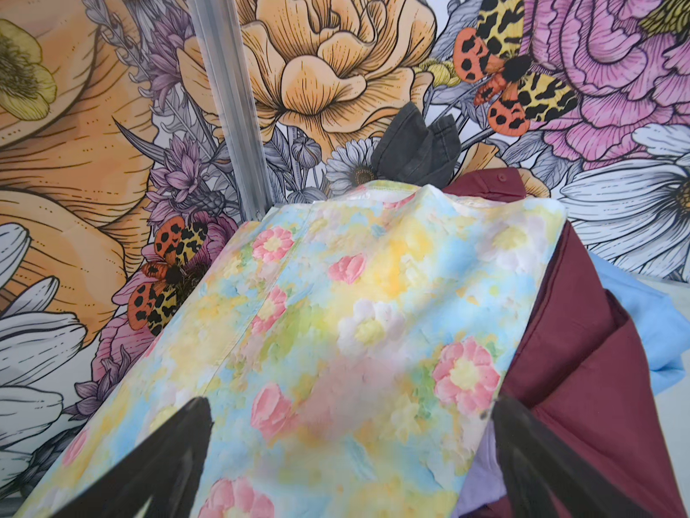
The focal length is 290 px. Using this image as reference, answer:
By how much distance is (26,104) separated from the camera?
221 mm

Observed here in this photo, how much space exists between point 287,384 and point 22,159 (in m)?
0.257

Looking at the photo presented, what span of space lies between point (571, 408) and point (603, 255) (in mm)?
343

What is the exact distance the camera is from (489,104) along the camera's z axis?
347 mm

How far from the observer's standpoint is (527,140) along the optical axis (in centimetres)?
35.9

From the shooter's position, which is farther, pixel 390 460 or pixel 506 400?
pixel 390 460

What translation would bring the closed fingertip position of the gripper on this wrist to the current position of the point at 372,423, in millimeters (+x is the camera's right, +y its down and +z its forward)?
(15, 46, 85)

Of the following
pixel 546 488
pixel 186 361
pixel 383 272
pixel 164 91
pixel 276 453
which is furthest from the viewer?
pixel 164 91

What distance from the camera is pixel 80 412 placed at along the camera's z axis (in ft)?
1.035

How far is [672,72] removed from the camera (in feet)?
0.917

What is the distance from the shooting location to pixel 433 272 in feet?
0.730

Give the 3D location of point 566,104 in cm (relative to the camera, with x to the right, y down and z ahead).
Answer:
(25.6, -16.7, 32.3)

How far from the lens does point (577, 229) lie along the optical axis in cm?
41.1

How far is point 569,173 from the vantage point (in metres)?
0.368

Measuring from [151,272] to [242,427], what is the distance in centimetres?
24.8

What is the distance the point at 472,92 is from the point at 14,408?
1.774ft

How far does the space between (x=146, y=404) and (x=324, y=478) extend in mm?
160

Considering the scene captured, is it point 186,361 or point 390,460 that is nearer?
point 390,460

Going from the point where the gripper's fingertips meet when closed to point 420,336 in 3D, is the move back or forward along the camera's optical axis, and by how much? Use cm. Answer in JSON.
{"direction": "forward", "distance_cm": 8.9}

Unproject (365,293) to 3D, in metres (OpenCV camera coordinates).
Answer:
(0.015, 0.024, 0.219)

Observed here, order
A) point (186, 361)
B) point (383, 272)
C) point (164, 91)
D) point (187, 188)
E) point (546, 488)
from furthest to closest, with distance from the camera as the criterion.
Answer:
1. point (187, 188)
2. point (164, 91)
3. point (186, 361)
4. point (383, 272)
5. point (546, 488)

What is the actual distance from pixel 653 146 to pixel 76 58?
1.929 ft

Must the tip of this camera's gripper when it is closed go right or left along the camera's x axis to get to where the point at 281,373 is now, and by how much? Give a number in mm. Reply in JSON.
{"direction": "left", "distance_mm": 48}

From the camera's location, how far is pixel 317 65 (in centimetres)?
37.8

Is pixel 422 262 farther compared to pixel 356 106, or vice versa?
pixel 356 106

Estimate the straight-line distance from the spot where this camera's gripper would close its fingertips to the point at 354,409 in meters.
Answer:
0.091

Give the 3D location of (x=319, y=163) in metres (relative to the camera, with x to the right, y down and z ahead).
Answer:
(-0.041, -0.146, 0.471)
